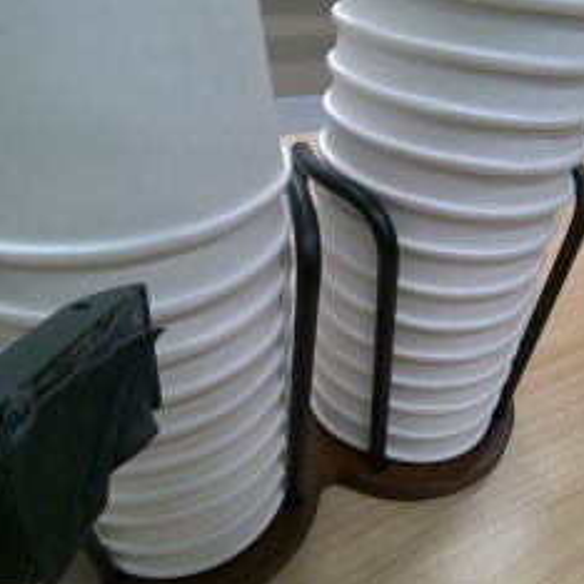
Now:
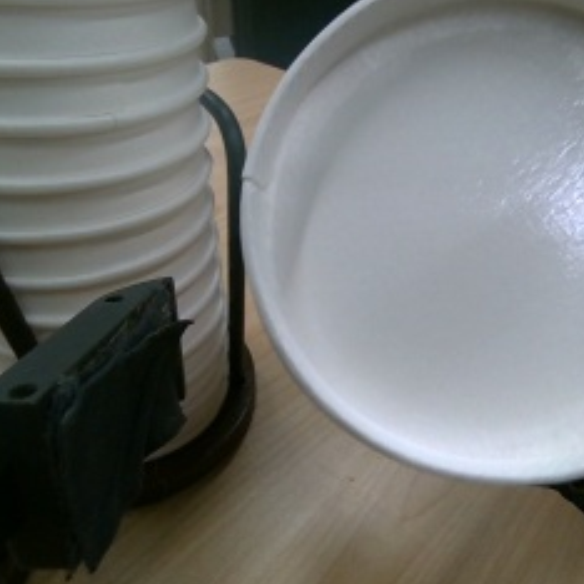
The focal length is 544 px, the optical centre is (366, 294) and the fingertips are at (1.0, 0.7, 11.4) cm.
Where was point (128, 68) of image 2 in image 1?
[557, 129]
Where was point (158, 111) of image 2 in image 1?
[556, 167]
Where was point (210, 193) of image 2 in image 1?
[545, 252]
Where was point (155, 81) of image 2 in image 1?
[565, 144]
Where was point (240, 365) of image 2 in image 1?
[506, 400]
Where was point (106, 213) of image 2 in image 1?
[489, 242]
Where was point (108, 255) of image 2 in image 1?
[476, 277]
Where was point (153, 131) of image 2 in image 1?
[545, 183]
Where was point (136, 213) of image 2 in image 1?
[508, 247]
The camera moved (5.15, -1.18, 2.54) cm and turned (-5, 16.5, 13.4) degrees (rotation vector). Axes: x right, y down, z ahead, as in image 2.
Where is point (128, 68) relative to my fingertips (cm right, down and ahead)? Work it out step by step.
In image 1: (557, 129)
Lens distortion: small
With the camera's turn undone = (557, 129) rotated by (5, -16.5, -13.4) degrees = (350, 63)
Parallax in x = 350 - 128 = 222 px
Pixels from centre = 350 - 366 = -16 px
Depth = (focal length * move right - pixels from centre * move ahead) / parallax = (544 * 5.15 - (-16) * 2.54) / 222 = (2801.6 - (-40.64)) / 222 = 2842.24 / 222 = 12.8 cm
Right of the camera = (x - centre x) * depth / focal length = (128 - 366) * 12.8 / 544 = -5.6 cm
Down from the camera = (y - centre y) * depth / focal length = (68 - 294) * 12.8 / 544 = -5.3 cm
From the fingertips = (right, down, depth) - fingertips = (-5.6, -5.3, 12.8) - (1.0, 0.7, 11.4) = (-6.6, -6.0, 1.4) cm
Between the fingers? no
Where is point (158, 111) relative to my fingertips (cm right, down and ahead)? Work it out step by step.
In image 1: (556, 167)
Lens distortion: small
With the camera's turn undone = (556, 167) rotated by (5, -16.5, -13.4) degrees = (357, 101)
Parallax in x = 357 - 158 = 199 px
Pixels from centre = 357 - 366 = -9 px
Depth = (focal length * move right - pixels from centre * move ahead) / parallax = (544 * 5.15 - (-9) * 2.54) / 199 = (2801.6 - (-22.86)) / 199 = 2824.46 / 199 = 14.2 cm
Right of the camera = (x - centre x) * depth / focal length = (158 - 366) * 14.2 / 544 = -5.4 cm
Down from the camera = (y - centre y) * depth / focal length = (111 - 294) * 14.2 / 544 = -4.8 cm
From the fingertips = (right, down, depth) - fingertips = (-5.4, -4.8, 14.2) - (1.0, 0.7, 11.4) = (-6.4, -5.5, 2.8) cm
Between the fingers? no
